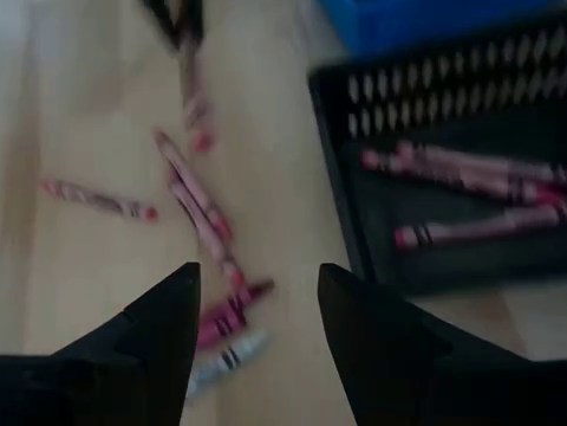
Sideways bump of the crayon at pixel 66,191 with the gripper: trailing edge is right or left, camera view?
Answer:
right
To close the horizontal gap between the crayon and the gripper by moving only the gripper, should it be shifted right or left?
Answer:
left
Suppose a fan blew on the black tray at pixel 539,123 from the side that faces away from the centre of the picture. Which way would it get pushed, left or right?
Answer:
left
